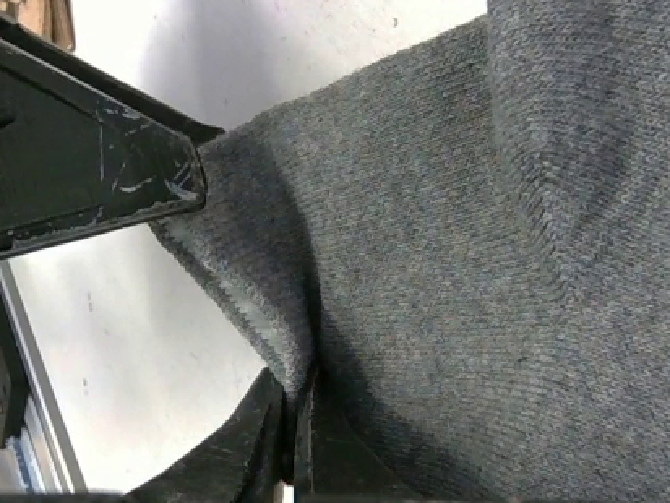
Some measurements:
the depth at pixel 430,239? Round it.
approximately 11cm
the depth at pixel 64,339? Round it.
approximately 31cm
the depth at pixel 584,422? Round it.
approximately 9cm
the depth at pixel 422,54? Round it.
approximately 12cm
